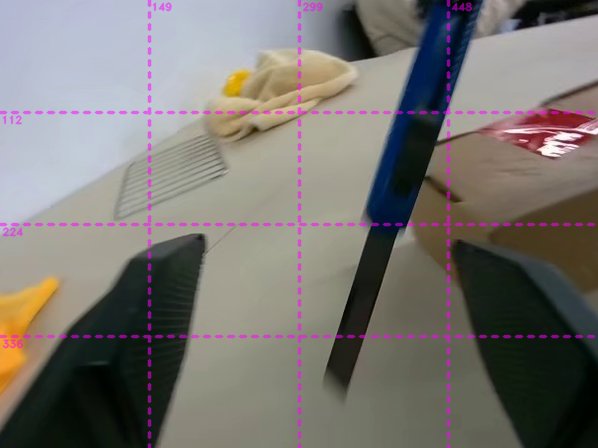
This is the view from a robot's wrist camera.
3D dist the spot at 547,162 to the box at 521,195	3.4 centimeters
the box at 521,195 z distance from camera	16.8 centimeters
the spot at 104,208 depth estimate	56.5 centimeters
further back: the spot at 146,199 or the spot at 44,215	the spot at 44,215
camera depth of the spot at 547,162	18.6 centimeters
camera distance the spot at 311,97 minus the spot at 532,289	56.8 centimeters
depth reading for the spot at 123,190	60.1 centimeters
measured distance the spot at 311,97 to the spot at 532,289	60.8 centimeters
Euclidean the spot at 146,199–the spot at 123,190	9.3 centimeters
